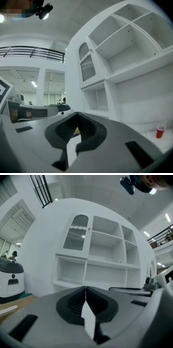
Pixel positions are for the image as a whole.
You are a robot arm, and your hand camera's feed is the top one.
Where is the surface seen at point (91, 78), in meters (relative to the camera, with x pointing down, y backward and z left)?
(-0.072, -0.445, -0.040)

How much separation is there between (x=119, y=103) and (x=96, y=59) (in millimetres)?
476

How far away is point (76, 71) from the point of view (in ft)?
3.763

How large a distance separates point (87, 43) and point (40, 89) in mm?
1700

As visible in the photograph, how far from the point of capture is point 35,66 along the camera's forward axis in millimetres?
1160

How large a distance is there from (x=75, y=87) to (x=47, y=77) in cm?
210.5

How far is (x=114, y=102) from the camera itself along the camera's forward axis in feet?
1.222

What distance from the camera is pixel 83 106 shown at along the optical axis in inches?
20.38

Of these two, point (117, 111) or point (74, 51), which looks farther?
point (74, 51)

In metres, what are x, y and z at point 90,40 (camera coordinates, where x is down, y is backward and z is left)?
(-0.528, -0.475, -0.062)

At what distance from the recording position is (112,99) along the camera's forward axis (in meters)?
0.357

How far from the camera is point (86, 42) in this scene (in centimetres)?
52.1

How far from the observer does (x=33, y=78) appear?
6.330 ft

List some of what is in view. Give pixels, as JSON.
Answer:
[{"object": "red cup", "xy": [160, 130]}]

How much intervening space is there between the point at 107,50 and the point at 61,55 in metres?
2.596

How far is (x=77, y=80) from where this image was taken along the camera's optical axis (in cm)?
110.2

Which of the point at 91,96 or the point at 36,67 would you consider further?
the point at 36,67
